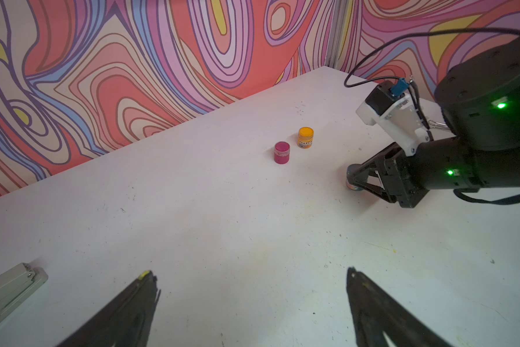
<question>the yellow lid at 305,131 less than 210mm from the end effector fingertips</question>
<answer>no</answer>
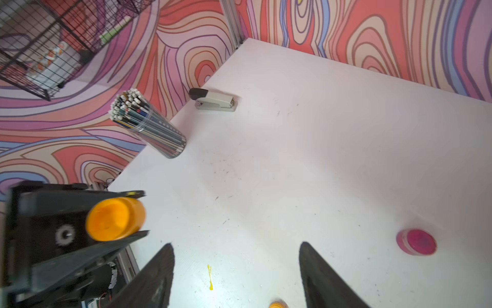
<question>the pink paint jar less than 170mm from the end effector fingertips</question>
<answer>no</answer>
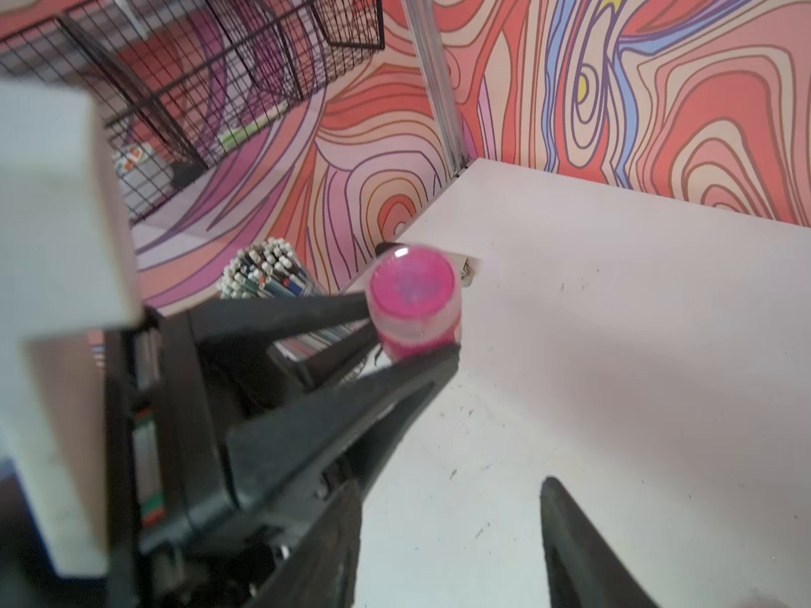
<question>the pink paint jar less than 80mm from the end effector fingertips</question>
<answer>yes</answer>
